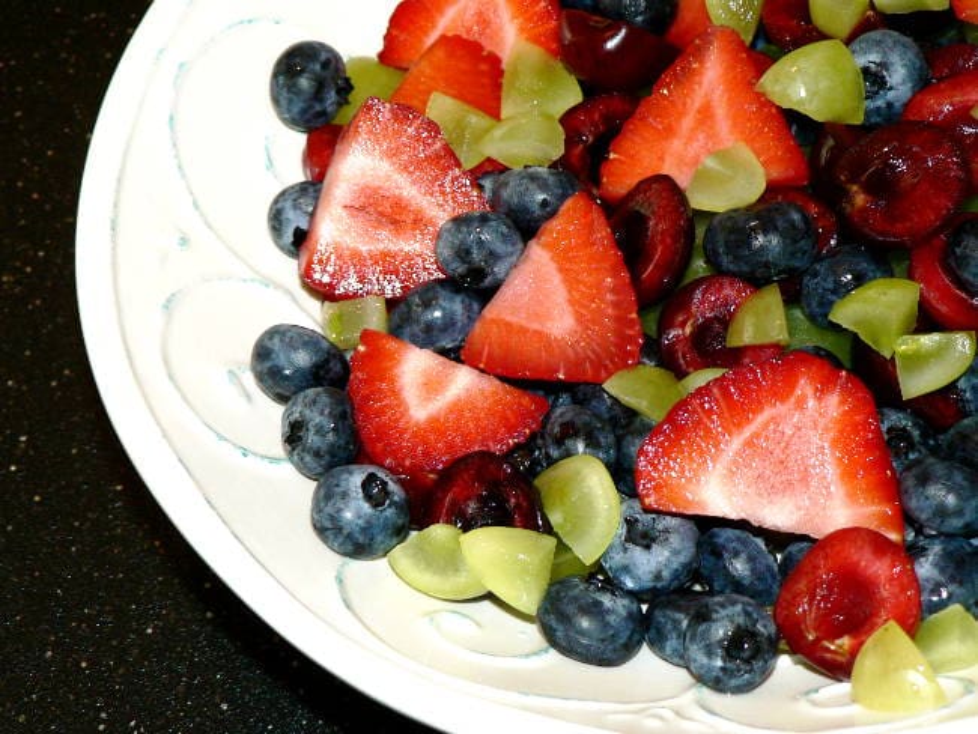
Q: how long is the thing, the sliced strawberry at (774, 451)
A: My estimate is 3.5 centimetres.
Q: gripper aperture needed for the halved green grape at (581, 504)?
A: I'd say 1.5 centimetres.
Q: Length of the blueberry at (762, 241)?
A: About 1.7 centimetres.
